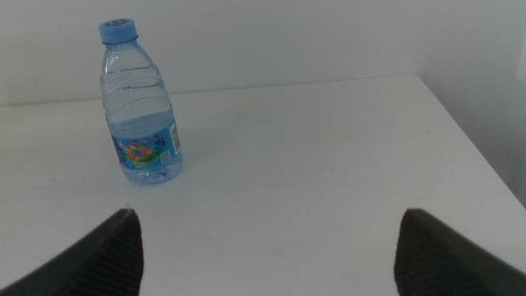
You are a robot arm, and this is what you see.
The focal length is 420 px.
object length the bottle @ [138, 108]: 7 inches.
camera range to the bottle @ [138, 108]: 16 inches.
